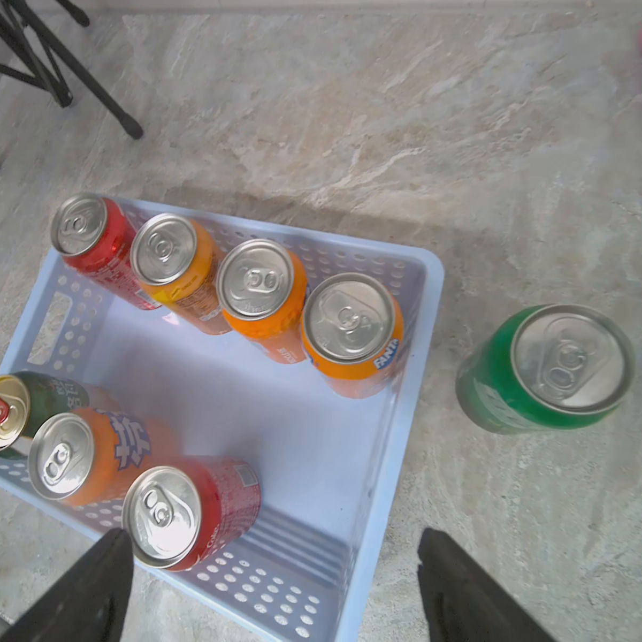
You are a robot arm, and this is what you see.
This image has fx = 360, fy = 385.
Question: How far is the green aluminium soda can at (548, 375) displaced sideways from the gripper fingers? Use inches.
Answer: 5.6 to the right

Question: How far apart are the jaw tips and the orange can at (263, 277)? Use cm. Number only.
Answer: 17.2

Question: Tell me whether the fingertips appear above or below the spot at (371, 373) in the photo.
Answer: Below

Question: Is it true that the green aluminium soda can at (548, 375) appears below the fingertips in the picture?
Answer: No

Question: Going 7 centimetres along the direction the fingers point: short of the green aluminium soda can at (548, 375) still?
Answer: Yes

